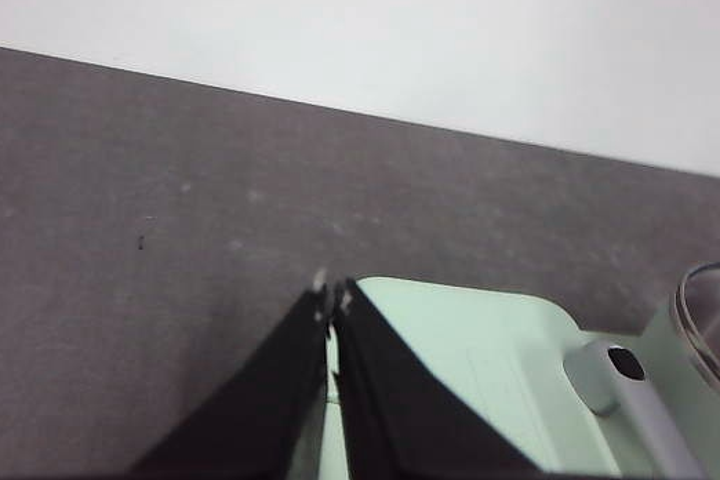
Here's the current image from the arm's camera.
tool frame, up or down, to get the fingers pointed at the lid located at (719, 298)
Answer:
down
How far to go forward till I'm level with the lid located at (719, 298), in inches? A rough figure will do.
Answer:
10
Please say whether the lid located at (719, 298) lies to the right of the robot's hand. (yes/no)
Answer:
Yes.
